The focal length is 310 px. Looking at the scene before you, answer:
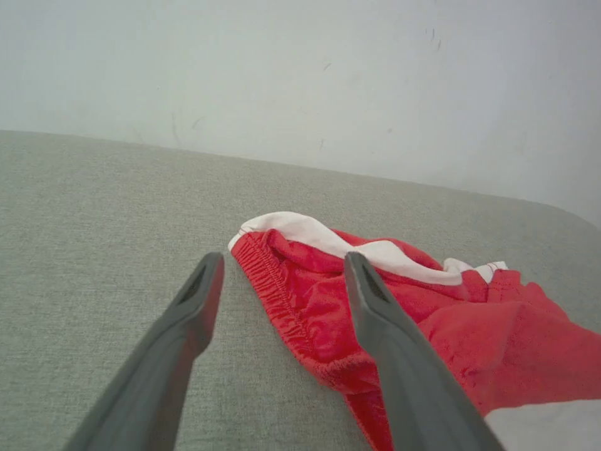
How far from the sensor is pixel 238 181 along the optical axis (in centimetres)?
34.8

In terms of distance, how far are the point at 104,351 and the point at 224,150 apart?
1.503 ft

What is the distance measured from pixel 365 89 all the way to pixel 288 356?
0.492 metres

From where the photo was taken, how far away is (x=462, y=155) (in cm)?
65.0

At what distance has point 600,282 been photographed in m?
0.343

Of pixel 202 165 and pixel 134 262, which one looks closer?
pixel 134 262

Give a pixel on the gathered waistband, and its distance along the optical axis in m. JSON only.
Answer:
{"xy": [278, 285], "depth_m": 0.196}

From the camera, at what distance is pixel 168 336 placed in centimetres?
7.1

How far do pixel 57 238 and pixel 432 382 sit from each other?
259 mm

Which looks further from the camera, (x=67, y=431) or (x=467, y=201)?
(x=467, y=201)

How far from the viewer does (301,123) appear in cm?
56.1

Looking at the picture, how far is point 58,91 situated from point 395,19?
1.761 feet

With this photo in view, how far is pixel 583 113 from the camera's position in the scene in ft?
2.069

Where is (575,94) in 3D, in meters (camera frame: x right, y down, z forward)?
(0.543, -0.259, 0.602)

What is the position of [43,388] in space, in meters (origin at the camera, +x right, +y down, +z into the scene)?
(-0.128, 0.081, 0.142)

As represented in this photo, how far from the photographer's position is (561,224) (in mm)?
473

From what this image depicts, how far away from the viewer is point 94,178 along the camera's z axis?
295mm

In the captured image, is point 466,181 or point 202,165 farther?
point 466,181
